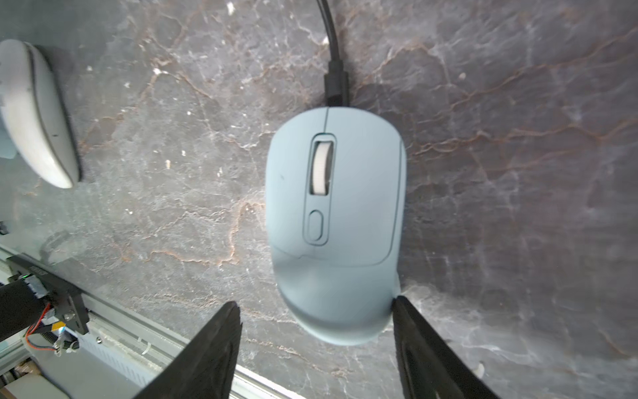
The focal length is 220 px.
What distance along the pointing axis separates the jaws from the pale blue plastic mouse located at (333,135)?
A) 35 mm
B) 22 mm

B)

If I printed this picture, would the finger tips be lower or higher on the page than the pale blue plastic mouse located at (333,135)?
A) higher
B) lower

B)

